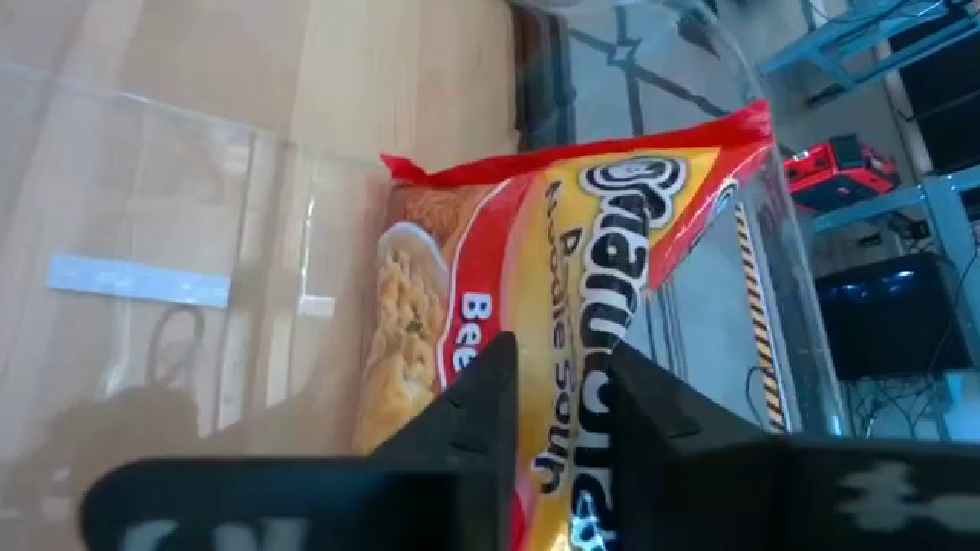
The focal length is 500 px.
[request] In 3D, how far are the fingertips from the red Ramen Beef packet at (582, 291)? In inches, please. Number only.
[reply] 0.8
